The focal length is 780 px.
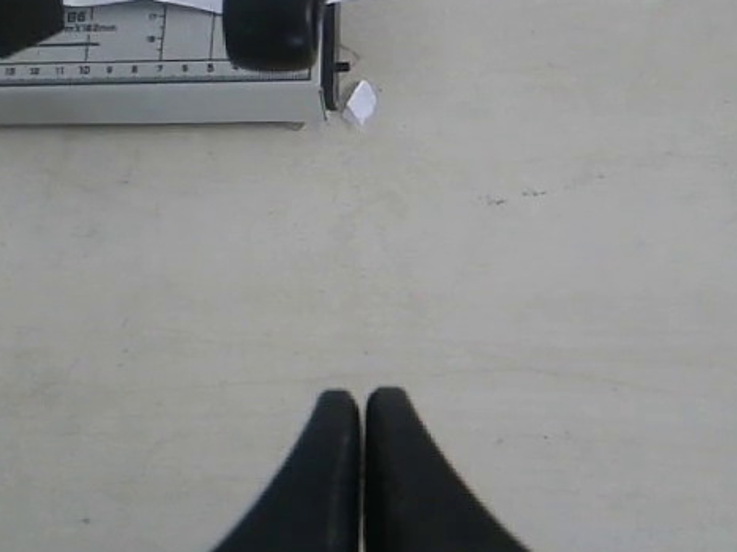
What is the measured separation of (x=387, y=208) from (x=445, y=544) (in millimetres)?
253

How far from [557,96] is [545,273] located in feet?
0.260

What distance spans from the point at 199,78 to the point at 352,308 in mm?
110

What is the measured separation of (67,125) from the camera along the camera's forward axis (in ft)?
1.129

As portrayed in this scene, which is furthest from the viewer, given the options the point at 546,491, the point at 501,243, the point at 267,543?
the point at 501,243

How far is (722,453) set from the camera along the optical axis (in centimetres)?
29.5

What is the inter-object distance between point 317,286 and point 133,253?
80 millimetres

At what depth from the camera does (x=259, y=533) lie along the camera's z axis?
0.080 metres

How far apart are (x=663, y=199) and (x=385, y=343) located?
0.418 ft

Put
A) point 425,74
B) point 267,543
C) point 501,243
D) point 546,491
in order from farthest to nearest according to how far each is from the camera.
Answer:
point 425,74 > point 501,243 > point 546,491 > point 267,543

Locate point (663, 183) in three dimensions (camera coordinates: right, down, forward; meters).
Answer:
(0.121, -0.038, 0.321)

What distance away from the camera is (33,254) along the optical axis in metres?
0.330

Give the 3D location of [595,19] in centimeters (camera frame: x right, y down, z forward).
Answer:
(10.1, -11.4, 34.2)

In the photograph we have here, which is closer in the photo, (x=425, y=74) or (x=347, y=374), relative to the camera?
(x=347, y=374)

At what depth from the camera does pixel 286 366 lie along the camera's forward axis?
31.2 cm

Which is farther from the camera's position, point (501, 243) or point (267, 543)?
point (501, 243)

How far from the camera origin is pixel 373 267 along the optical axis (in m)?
0.320

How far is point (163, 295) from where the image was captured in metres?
0.322

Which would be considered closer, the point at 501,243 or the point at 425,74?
the point at 501,243

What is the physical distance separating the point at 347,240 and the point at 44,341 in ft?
0.426

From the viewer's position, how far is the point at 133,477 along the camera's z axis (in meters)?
0.305

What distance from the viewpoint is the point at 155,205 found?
13.08 inches

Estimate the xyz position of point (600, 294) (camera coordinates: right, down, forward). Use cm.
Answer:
(9.2, 0.7, 31.1)
